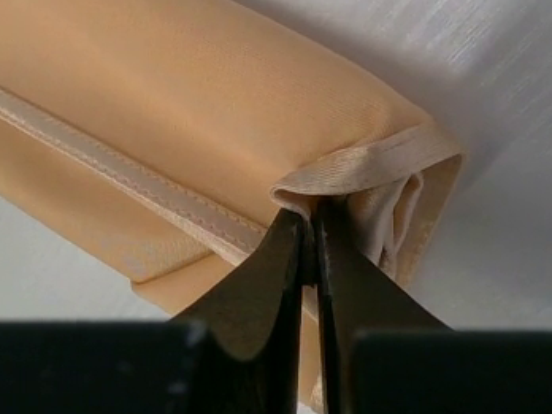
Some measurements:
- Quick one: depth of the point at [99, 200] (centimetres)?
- Approximately 19.1cm.
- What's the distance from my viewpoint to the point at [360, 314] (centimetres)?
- That's 8.2cm.
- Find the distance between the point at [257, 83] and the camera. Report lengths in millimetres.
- Maybe 144mm.
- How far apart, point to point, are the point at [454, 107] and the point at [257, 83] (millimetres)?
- They're about 45mm apart.
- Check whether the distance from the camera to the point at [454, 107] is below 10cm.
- No
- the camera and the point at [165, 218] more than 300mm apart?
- No
